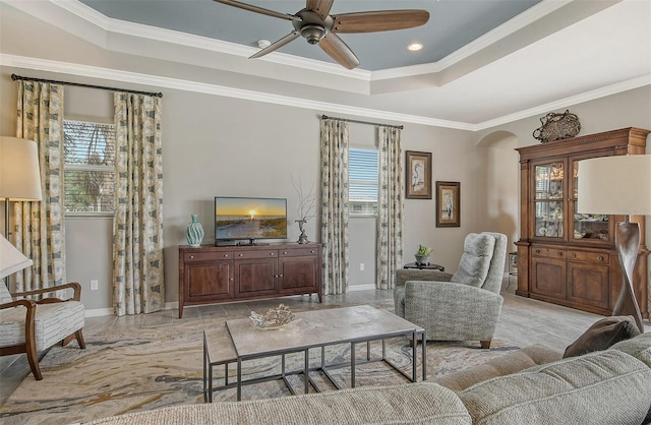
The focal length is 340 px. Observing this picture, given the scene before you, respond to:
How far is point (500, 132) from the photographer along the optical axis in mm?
6113

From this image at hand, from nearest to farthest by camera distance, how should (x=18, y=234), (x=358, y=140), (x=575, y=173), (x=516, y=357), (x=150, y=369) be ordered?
(x=516, y=357)
(x=150, y=369)
(x=18, y=234)
(x=575, y=173)
(x=358, y=140)

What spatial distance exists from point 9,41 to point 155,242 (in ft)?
8.06

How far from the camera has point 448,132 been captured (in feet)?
20.7

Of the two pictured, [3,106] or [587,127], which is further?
[587,127]

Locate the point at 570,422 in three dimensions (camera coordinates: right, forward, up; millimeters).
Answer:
(529, 744, -455)

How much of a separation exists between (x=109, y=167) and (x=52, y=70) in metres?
1.19

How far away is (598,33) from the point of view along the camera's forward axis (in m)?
3.11

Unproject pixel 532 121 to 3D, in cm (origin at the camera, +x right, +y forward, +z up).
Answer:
(331, 549, 145)

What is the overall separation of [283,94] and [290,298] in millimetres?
2950

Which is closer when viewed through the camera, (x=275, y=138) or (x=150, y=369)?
(x=150, y=369)

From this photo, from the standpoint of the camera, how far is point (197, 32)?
3.78 m

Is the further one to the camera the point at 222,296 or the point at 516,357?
the point at 222,296

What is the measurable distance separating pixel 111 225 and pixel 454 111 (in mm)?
5254

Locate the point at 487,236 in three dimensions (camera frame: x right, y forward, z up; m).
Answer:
(1.57, 3.32, -0.23)

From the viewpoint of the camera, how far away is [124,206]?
162 inches

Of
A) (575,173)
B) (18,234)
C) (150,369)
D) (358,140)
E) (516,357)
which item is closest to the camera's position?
(516,357)

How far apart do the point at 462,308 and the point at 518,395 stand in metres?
2.49

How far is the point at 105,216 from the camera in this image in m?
4.17

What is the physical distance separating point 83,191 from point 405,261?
189 inches

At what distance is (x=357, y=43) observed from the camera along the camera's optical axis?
3996mm

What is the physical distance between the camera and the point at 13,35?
3.28 m

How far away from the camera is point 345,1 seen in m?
3.27
